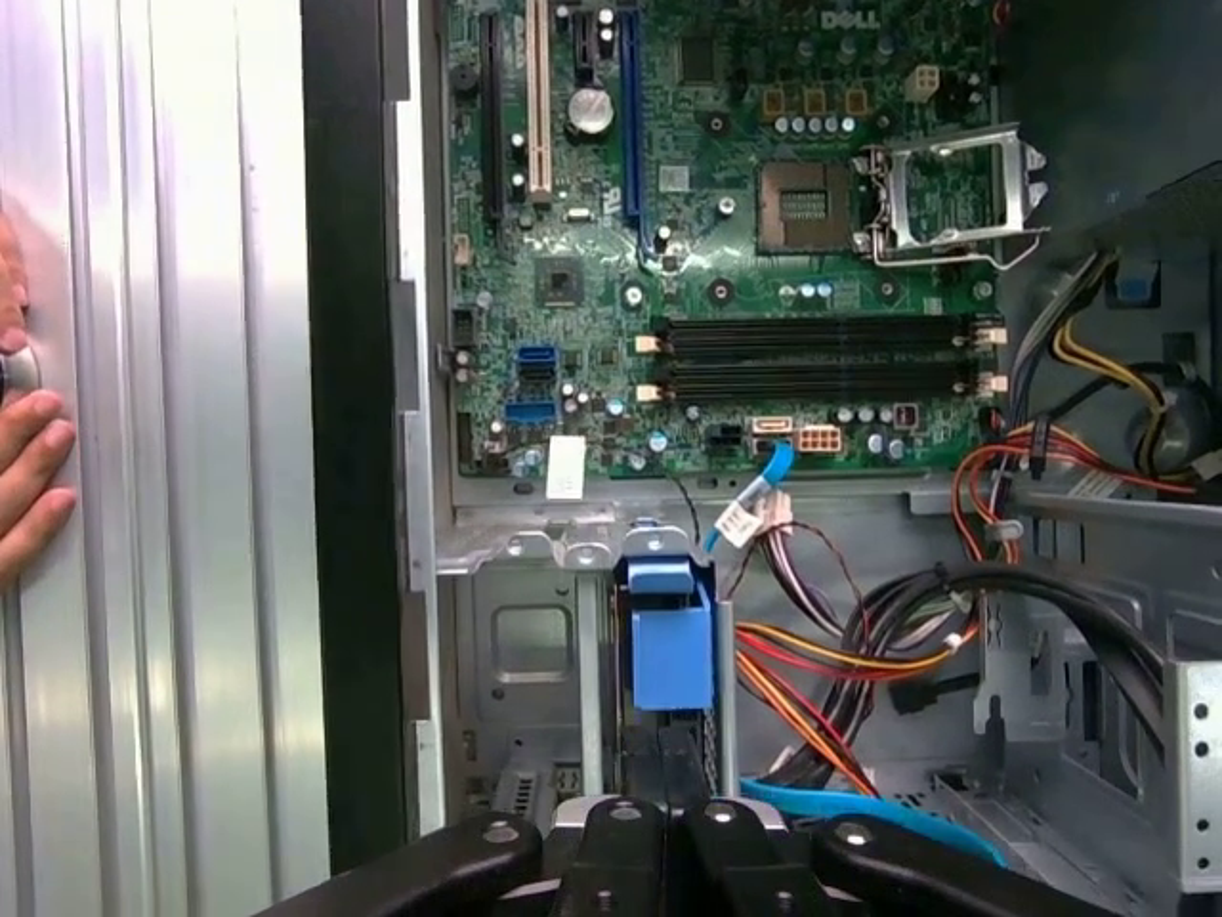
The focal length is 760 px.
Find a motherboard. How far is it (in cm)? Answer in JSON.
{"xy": [680, 297], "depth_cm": 33.5}
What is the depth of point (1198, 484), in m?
0.335
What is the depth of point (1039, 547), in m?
0.308
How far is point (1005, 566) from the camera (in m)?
0.287
